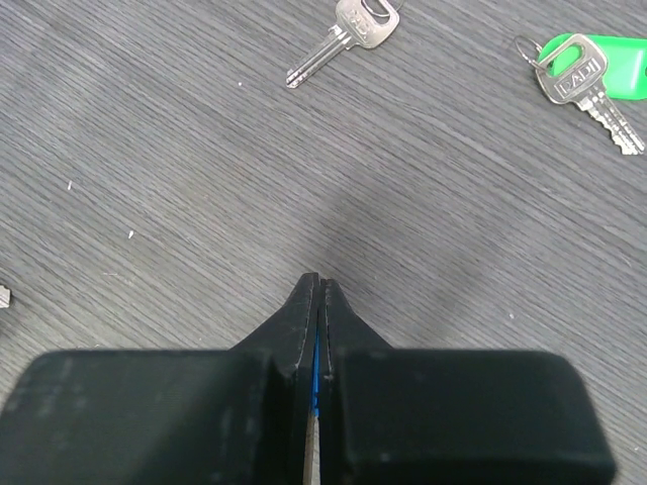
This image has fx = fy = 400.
ok so the point at [317, 283] and the point at [418, 214], which one is further away from the camera in this shot
the point at [418, 214]
how about the point at [516, 288], is it farther than 0.09 m from the camera
Yes or no?
yes
Range to the point at [79, 85]? I need it in metres.
0.168 m
What's the distance between the point at [79, 85] and the point at [480, 280]? I need it in metres.
0.187 m
Checking: how far is the point at [584, 302] from my camera right now? I need it in metres.
0.154 m
Range to the point at [480, 280]? I need it in metres.
0.156 m
Estimate how far from the lens the point at [433, 93] is. I need it in metres.
0.158 m
